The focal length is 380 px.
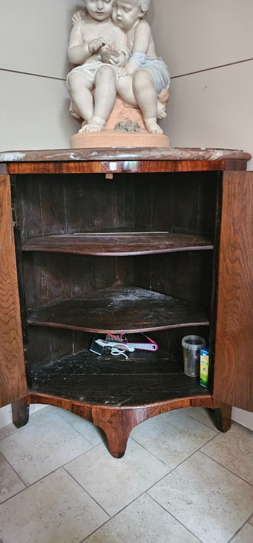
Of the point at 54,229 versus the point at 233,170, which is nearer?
the point at 233,170

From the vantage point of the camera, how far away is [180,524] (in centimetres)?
120

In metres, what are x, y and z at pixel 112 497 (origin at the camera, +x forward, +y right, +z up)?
(1.30, -0.05, -0.78)

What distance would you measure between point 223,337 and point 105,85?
1.05 meters

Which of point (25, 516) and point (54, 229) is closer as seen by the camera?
point (25, 516)

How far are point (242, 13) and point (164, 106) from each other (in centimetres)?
43

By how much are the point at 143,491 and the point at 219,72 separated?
63.6 inches

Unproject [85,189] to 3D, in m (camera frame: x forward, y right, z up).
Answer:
(1.77, -0.20, 0.38)

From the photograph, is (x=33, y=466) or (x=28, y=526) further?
(x=33, y=466)

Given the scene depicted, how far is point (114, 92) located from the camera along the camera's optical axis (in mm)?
1456

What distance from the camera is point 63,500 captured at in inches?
50.7

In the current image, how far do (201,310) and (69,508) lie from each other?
0.89 meters

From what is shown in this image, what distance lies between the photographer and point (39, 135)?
165 cm

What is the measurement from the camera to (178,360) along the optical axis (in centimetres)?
179

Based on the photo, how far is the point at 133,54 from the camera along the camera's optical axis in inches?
60.0

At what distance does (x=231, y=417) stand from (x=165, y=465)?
0.45 m

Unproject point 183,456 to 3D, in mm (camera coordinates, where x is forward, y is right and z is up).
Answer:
(1487, 224, -731)

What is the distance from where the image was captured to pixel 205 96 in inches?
62.5

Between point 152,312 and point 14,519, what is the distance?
885mm

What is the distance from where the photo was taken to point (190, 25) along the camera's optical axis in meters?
1.58

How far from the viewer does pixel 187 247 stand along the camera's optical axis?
4.50 feet
